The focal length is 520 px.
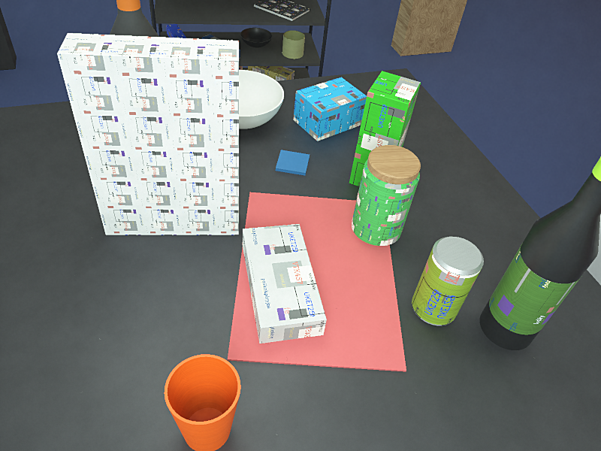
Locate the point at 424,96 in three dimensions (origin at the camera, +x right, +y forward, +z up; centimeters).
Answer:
(28.1, 116.4, 29.1)

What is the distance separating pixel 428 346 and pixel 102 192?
505 millimetres

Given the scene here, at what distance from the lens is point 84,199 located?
845mm

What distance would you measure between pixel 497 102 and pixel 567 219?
2332 millimetres

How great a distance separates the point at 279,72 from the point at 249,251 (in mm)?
1638

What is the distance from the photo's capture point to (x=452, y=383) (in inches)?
26.38

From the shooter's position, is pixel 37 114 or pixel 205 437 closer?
pixel 205 437

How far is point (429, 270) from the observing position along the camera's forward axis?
0.680 m

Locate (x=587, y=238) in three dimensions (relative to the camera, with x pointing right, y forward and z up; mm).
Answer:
(317, 569, -15)

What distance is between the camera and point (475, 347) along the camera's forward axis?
711 millimetres

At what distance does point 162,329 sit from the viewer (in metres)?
0.689

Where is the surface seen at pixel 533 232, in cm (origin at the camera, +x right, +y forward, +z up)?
(27.5, 60.8, -0.8)

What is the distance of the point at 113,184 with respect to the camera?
2.377 ft

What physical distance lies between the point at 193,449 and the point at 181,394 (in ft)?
0.227

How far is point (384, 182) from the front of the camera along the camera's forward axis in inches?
28.88

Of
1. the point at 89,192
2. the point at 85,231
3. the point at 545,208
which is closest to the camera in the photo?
the point at 85,231

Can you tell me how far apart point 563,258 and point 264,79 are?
0.691 metres

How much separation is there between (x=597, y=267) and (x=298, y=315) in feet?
4.510

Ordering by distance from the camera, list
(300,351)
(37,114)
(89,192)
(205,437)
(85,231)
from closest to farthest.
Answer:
(205,437) → (300,351) → (85,231) → (89,192) → (37,114)

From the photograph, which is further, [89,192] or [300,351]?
[89,192]

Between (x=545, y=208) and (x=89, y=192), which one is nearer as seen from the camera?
(x=89, y=192)

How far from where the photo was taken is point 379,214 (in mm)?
771

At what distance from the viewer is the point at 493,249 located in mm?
846
